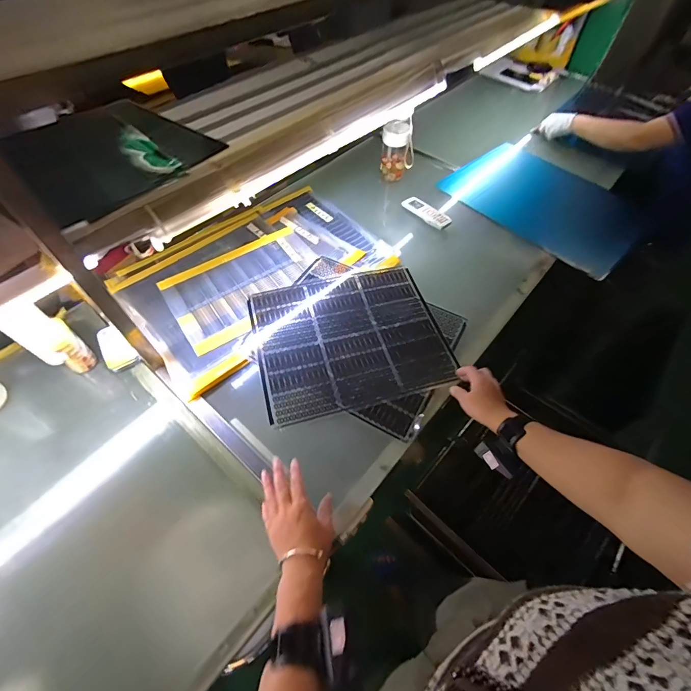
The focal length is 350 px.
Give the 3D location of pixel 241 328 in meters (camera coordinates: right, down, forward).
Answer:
(-0.234, -0.038, 0.796)

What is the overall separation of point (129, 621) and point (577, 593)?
72.7cm

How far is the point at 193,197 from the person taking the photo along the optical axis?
604mm

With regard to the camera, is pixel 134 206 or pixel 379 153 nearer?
pixel 134 206

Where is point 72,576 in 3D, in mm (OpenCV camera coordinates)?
(-448, 379, 581)

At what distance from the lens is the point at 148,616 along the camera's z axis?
656mm

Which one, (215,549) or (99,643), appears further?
(215,549)

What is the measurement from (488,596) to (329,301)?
624 mm

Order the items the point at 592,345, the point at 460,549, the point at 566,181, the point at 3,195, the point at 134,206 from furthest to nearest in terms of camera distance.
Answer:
the point at 592,345 > the point at 566,181 > the point at 460,549 > the point at 134,206 > the point at 3,195

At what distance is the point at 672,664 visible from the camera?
188mm

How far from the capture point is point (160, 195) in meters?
0.571

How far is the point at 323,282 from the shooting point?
88.1cm

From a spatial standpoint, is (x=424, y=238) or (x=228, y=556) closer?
(x=228, y=556)

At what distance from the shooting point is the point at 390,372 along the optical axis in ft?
2.471

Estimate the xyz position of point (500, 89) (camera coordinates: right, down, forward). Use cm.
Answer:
(73.4, -121.1, 167.7)

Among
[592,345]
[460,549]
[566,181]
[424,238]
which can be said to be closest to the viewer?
[460,549]

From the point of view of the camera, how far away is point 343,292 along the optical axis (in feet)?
2.852

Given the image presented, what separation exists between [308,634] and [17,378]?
0.750m

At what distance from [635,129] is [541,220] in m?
0.381

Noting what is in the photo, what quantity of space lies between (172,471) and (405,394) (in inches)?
21.44

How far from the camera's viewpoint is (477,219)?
3.253 feet

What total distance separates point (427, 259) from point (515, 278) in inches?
9.77

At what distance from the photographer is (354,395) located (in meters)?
0.722
